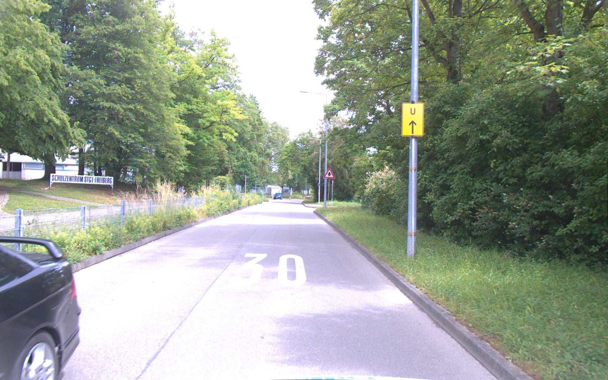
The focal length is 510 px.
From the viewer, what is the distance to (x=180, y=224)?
17.9 meters

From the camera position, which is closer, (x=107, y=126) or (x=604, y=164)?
(x=604, y=164)

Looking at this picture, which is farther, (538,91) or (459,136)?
(459,136)

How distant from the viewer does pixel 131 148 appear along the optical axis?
35992mm

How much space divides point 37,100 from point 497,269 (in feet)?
78.9

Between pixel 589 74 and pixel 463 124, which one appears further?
pixel 463 124

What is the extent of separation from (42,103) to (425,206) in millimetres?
21372

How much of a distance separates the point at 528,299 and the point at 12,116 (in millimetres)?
27041

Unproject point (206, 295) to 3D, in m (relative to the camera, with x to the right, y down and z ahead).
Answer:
(-1.45, 1.47, 7.22)

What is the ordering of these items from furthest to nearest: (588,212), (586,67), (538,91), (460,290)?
(538,91)
(588,212)
(586,67)
(460,290)

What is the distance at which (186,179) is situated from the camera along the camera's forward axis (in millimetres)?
52507

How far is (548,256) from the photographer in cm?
899

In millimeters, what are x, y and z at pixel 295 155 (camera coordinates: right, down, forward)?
(-2101, -4615, 79014)

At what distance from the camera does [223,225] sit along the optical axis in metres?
20.5

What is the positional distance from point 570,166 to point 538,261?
1551mm

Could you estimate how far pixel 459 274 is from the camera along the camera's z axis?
7299 millimetres

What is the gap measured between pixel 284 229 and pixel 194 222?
3.63 meters

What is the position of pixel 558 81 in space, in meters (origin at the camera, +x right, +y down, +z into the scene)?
(4.30, -1.74, 8.83)

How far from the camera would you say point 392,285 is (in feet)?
27.1

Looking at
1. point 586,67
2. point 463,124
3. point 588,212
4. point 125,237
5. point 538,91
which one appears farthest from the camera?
point 125,237

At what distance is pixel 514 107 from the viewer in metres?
9.23

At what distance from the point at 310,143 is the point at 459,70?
2401 inches

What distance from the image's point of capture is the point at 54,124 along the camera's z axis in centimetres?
2670
